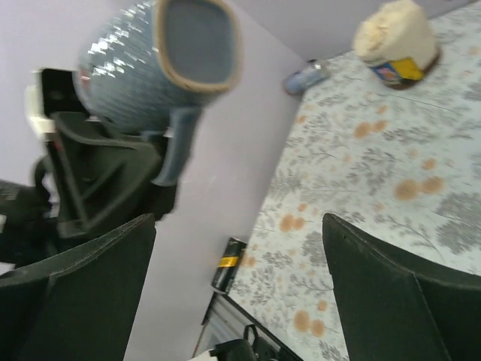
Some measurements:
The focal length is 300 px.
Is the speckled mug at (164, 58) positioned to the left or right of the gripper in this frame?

Left

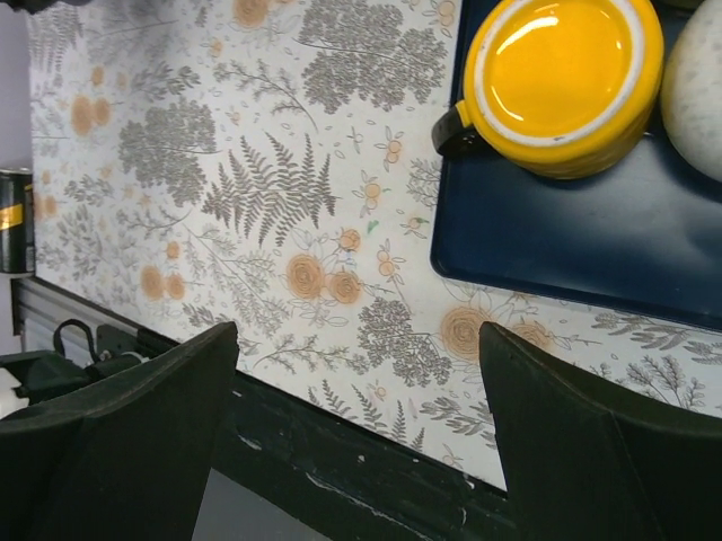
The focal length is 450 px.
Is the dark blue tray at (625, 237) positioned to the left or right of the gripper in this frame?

Right

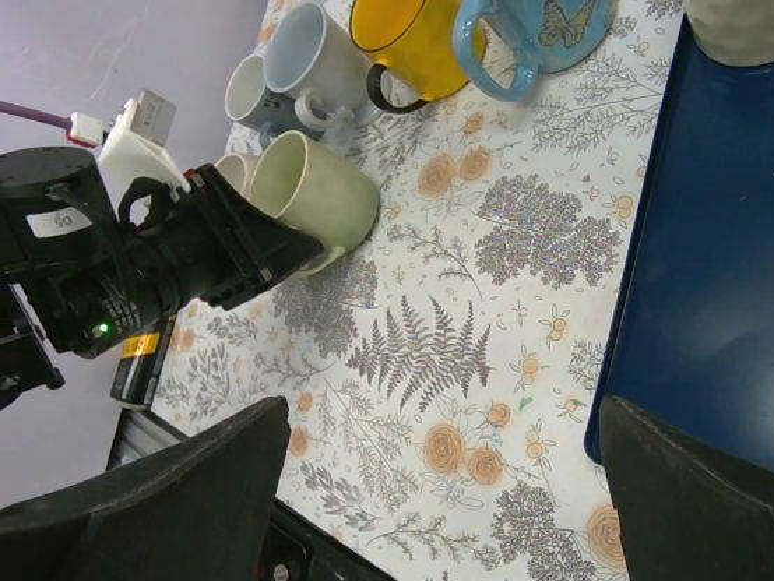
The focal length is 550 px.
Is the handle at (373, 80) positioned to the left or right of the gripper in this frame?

Left

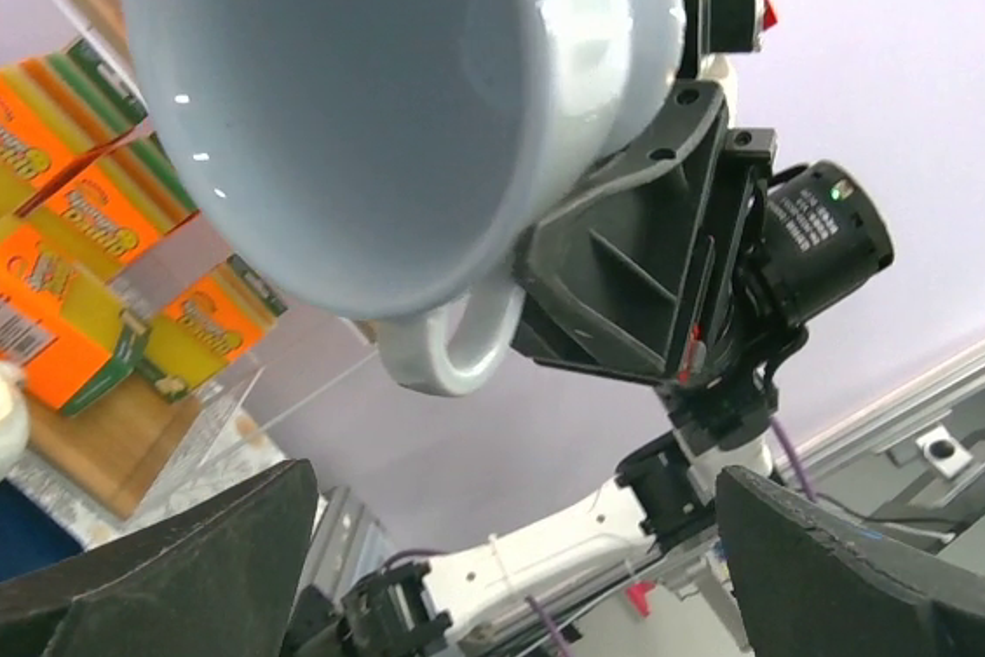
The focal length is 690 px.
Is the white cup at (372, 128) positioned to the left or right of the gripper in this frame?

Left

